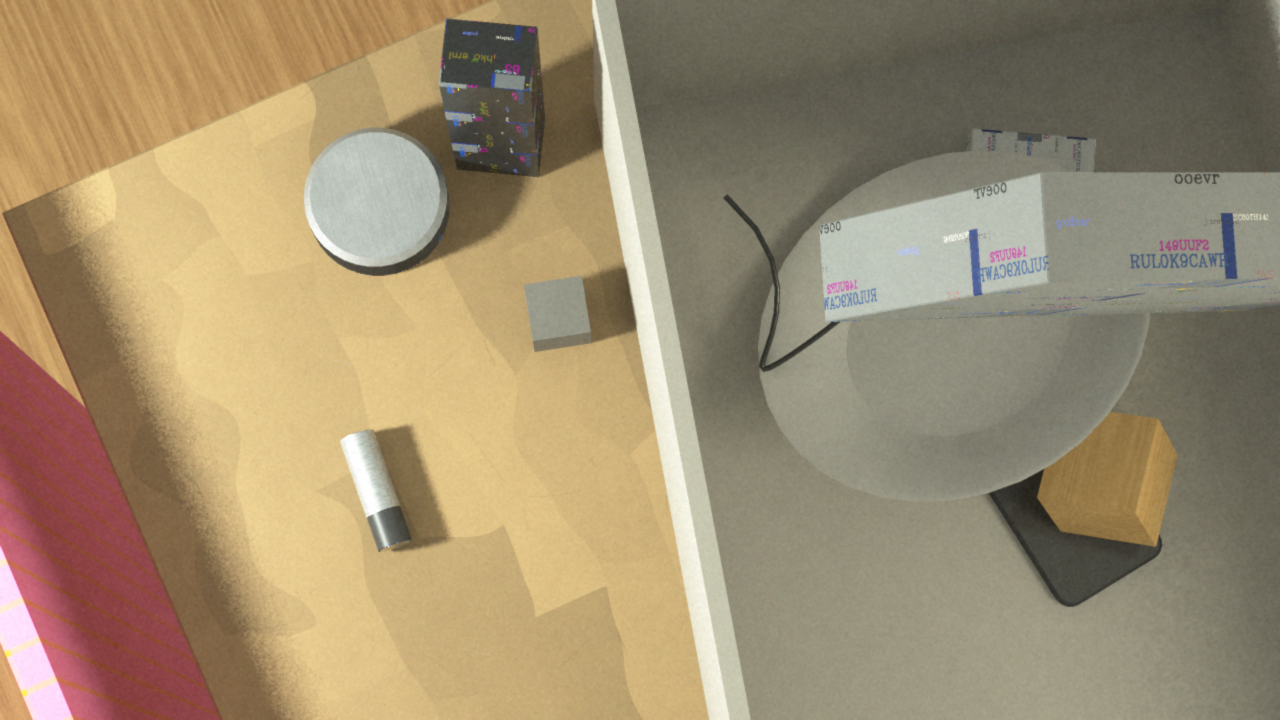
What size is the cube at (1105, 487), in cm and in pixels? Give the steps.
Actual span ~ 7.5 cm
Edge pixels: (1097, 536), (1118, 413)
Span in pixels = sqrt((1118 - 1097)**2 + (536 - 413)**2) = 125 px
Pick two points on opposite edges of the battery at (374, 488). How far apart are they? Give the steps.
Actual span ~ 7.2 cm
Edge pixels: (355, 432), (395, 547)
Span in pixels = sqrt((395 - 355)**2 + (547 - 432)**2) = 122 px
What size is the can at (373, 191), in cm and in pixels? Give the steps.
Actual span ~ 8.8 cm
Edge pixels: (352, 132), (402, 271)
Span in pixels = sqrt((402 - 352)**2 + (271 - 132)**2) = 148 px
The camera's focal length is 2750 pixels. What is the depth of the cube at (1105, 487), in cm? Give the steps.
Distance from the camera = focal length * actual span / span in pixels = 2750 * 7.5 / 125 = 165.0 cm
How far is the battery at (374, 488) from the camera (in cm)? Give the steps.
Distance from the camera = focal length * actual span / span in pixels = 2750 * 7.2 / 122 = 162.3 cm
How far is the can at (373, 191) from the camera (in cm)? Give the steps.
Distance from the camera = focal length * actual span / span in pixels = 2750 * 8.8 / 148 = 163.5 cm
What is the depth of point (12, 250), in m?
2.358
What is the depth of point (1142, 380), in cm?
164.8
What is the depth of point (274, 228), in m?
1.662
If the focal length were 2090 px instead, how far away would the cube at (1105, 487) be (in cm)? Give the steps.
Distance from the camera = focal length * actual span / span in pixels = 2090 * 7.5 / 125 = 125.4 cm
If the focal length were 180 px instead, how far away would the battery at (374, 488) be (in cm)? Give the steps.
Distance from the camera = focal length * actual span / span in pixels = 180 * 7.2 / 122 = 10.6 cm
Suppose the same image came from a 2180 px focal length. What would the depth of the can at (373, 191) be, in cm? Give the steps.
Distance from the camera = focal length * actual span / span in pixels = 2180 * 8.8 / 148 = 129.6 cm
